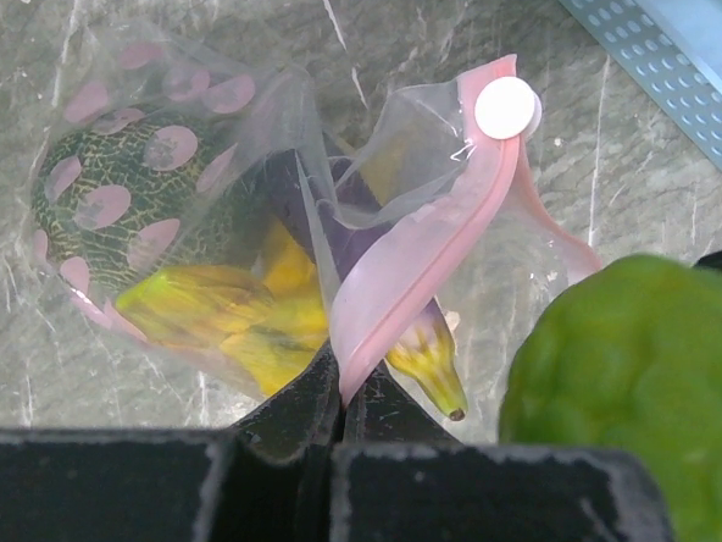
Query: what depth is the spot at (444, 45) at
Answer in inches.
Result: I'd estimate 13.6 inches.
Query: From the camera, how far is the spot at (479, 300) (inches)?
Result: Its depth is about 15.1 inches.
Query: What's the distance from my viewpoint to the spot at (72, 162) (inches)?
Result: Approximately 9.6 inches.
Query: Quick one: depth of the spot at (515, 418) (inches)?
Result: Roughly 4.1 inches.
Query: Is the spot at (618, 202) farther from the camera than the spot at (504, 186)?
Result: Yes
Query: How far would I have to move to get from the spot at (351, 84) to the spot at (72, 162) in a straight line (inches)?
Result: About 7.1 inches.
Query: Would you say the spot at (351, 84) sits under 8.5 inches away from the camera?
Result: No
